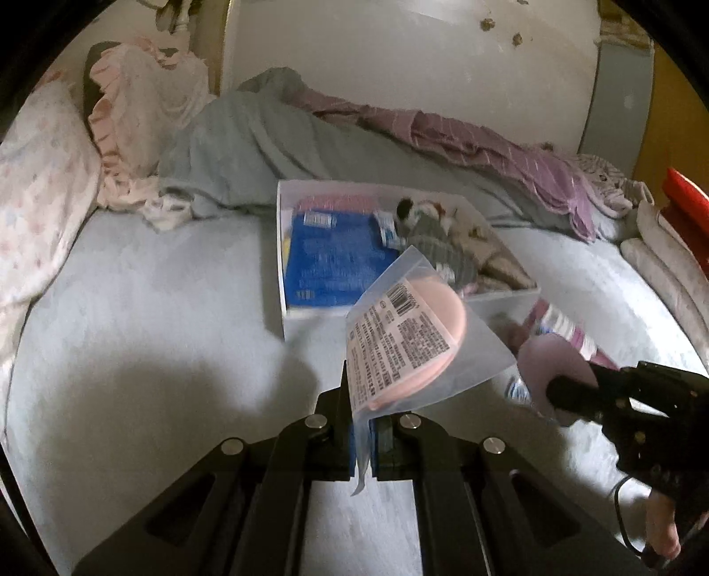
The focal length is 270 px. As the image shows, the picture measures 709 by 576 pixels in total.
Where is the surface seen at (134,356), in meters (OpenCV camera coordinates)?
(-0.184, 0.048, 0.162)

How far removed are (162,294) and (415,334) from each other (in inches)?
9.72

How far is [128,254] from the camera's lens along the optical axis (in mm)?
249

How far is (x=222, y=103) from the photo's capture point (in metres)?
0.28

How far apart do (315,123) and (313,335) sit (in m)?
0.31

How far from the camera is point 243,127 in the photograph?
0.28 m

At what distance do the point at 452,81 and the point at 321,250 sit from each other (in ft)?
3.85

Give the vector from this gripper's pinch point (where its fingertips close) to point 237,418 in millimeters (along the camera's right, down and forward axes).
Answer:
(-79, 44, 21)

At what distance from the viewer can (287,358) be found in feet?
0.63

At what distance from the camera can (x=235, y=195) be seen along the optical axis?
31.3 centimetres

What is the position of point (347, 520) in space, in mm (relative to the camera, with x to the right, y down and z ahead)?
(-7, 126, 115)

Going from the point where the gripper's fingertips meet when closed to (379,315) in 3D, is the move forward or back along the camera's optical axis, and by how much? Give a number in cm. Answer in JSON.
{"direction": "back", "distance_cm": 2.6}

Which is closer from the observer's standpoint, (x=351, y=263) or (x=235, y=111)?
(x=351, y=263)

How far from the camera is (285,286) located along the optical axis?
0.21 meters

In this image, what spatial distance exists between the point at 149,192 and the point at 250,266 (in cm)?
26.6

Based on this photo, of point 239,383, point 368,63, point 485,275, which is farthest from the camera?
point 368,63

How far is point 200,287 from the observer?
0.23 metres

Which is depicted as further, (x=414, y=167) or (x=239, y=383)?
(x=414, y=167)

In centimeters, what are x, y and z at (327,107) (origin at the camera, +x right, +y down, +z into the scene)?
(-8.1, -47.2, 55.7)

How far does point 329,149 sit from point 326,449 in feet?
1.17

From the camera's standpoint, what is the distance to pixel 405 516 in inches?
4.70

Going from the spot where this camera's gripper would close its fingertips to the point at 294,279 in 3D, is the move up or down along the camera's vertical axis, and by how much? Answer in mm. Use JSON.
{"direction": "up", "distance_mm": 49}

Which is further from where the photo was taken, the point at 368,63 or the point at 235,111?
the point at 368,63

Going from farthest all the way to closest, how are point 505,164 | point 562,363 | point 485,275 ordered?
point 505,164, point 485,275, point 562,363

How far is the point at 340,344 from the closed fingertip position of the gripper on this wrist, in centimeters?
8.0

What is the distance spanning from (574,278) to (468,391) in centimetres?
34.3

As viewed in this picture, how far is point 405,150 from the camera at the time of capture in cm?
34.7
